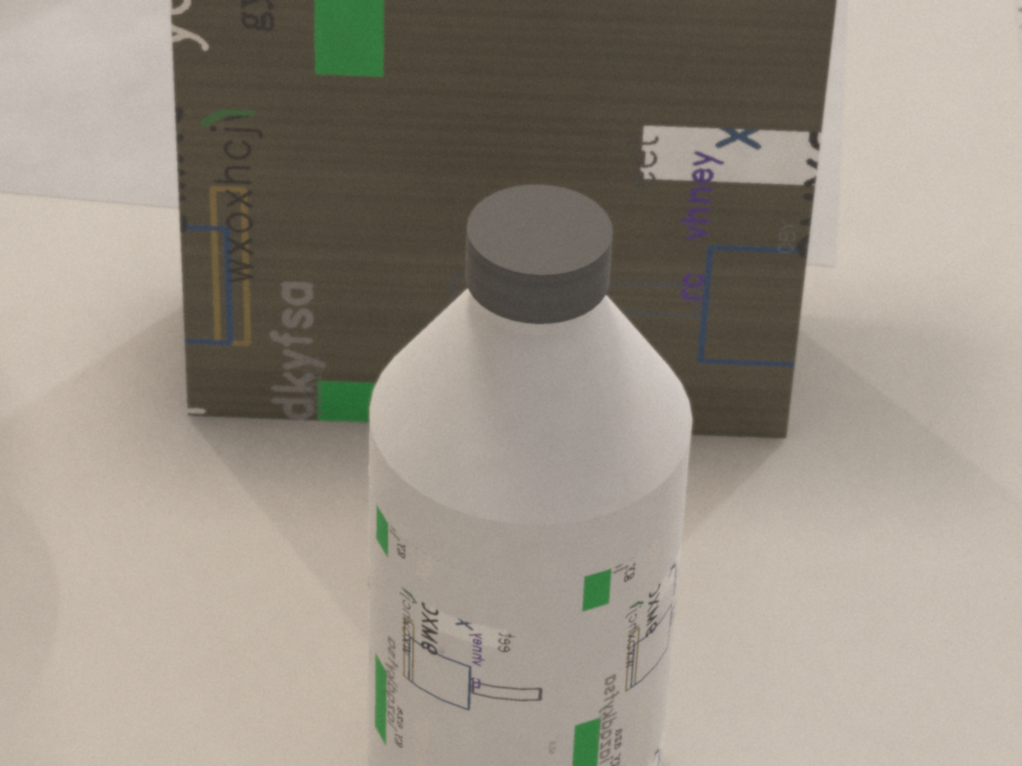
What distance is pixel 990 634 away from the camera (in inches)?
32.81

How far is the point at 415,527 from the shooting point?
70.3cm

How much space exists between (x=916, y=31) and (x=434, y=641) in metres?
0.38

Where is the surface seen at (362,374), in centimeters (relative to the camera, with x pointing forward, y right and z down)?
(87.4, -3.9, -0.2)

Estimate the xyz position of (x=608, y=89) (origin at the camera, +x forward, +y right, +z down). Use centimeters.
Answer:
(81.3, 2.4, -7.2)

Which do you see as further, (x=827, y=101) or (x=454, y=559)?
(x=827, y=101)

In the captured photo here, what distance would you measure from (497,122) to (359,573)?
12.0 centimetres

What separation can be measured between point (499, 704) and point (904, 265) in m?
0.27

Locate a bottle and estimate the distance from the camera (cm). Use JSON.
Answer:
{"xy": [525, 510], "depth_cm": 68.9}

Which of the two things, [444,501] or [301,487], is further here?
[301,487]

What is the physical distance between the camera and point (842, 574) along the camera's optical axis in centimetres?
84.8

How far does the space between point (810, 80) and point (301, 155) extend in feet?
0.42

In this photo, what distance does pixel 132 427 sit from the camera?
2.894 ft

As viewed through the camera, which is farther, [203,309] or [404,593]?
[203,309]

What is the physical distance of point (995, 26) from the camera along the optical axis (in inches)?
40.82

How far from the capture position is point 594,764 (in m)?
0.74

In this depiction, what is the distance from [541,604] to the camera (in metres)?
0.70

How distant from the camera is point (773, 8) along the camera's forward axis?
0.80 metres
